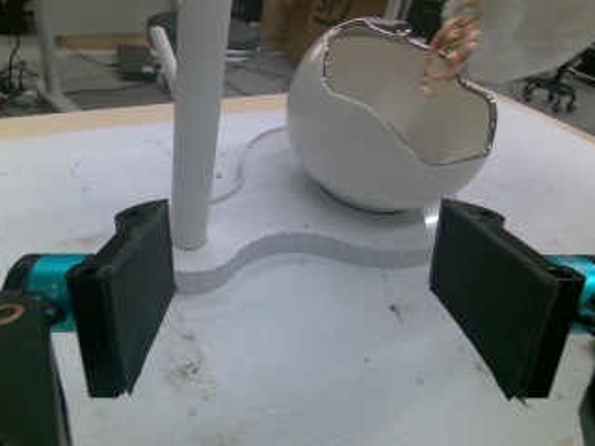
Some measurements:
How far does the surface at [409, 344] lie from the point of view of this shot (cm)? 21 centimetres.
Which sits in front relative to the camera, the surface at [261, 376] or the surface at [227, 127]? The surface at [261, 376].
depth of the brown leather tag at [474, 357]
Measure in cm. No brown leather tag visible.
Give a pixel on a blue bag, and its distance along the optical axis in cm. No blue bag in view.
